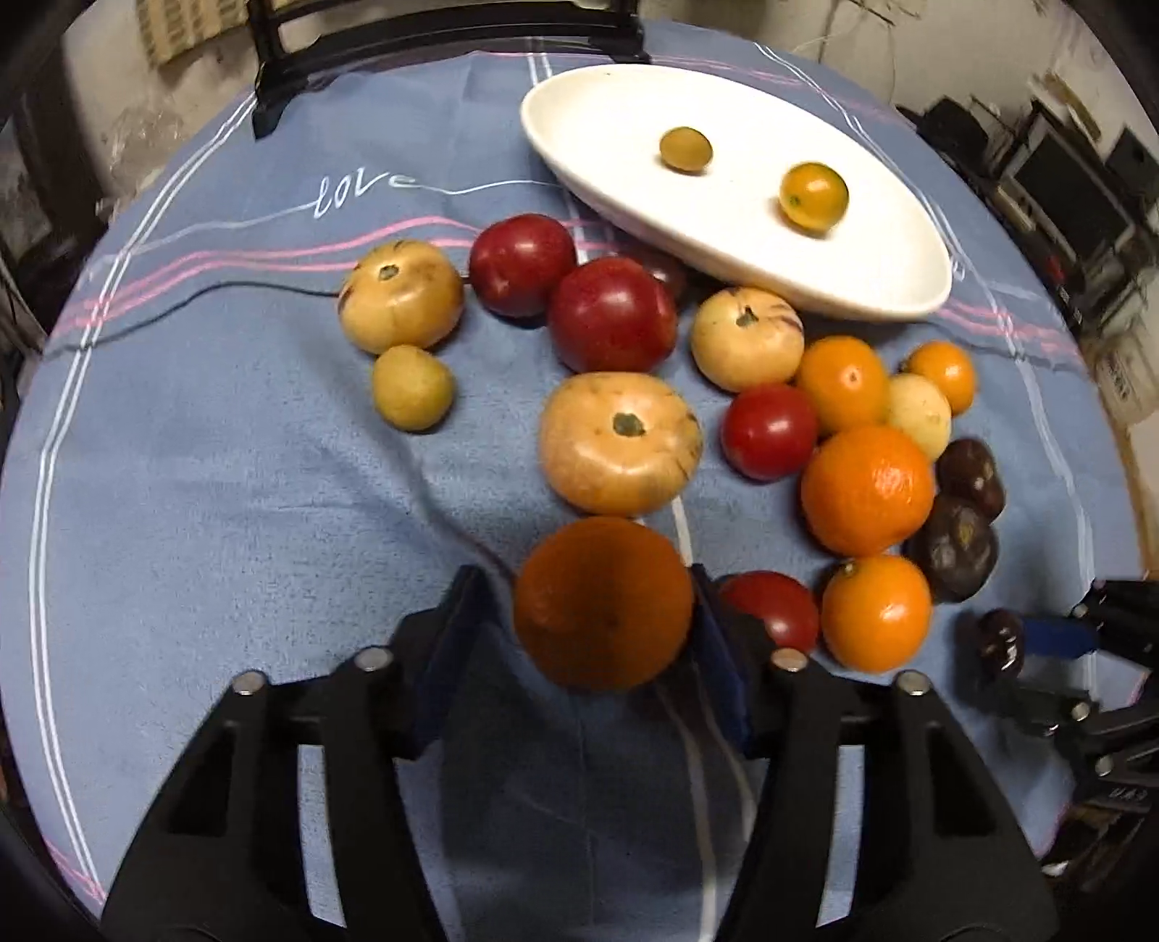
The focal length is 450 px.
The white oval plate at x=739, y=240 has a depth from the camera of 7.0 inches.
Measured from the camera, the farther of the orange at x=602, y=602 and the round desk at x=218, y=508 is the round desk.
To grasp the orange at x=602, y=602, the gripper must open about 1.6 inches.
